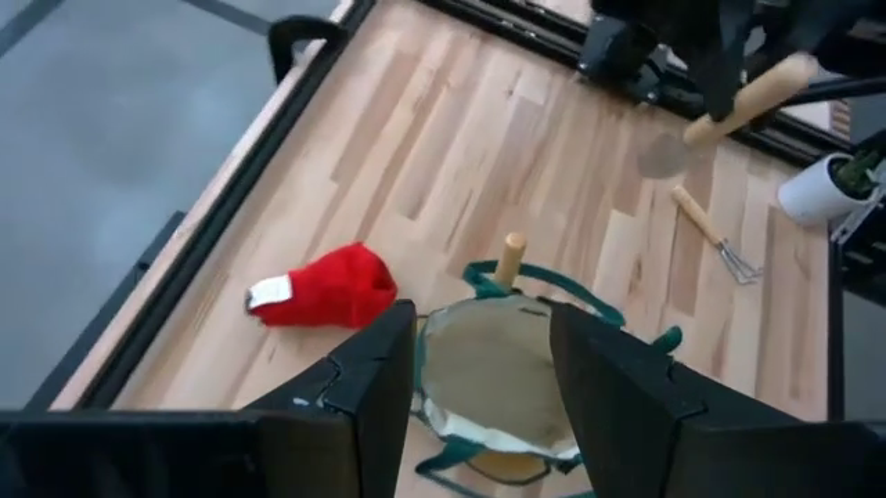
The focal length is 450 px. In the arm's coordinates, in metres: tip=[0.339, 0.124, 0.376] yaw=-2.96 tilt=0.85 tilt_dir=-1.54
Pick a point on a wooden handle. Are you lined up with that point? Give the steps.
Wooden handle: pixel (512, 256)
Going straight down, the gripper lands at: (392, 451)
Gap right in the picture ~ 0.074 m
Gap up in the picture ~ 0.127 m
Picture right, in the arm's axes = (cos(yaw), sin(yaw)) = (cos(-2.96), sin(-2.96)) = (-0.984, -0.181)
Picture up, in the arm's axes = (-sin(yaw), cos(yaw)) = (0.181, -0.984)
Move = gap right * picture right + gap up * picture up = 0.074 * (-0.984, -0.181) + 0.127 * (0.181, -0.984) = (-0.050, -0.138) m
Target = tip + move = (0.339, 0.124) + (-0.050, -0.138) = (0.289, -0.014) m
Length of the move = sqrt((-0.050)**2 + (-0.138)**2) = 0.147 m
Lined up (within 0.02 m)? 0.147 >= 0.02, so no
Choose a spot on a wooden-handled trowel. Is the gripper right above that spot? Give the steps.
Wooden-handled trowel: pixel (749, 94)
Going straight down, the gripper lands at: (392, 451)
Gap right in the picture ~ 0.155 m
Gap up in the picture ~ 0.145 m
Picture right, in the arm's axes = (cos(yaw), sin(yaw)) = (cos(-2.96), sin(-2.96)) = (-0.984, -0.181)
Picture up, in the arm's axes = (-sin(yaw), cos(yaw)) = (0.181, -0.984)
Move = gap right * picture right + gap up * picture up = 0.155 * (-0.984, -0.181) + 0.145 * (0.181, -0.984) = (-0.126, -0.171) m
Target = tip + move = (0.339, 0.124) + (-0.126, -0.171) = (0.213, -0.047) m
Length of the move = sqrt((-0.126)**2 + (-0.171)**2) = 0.212 m
Lined up (within 0.02 m)? 0.212 >= 0.02, so no
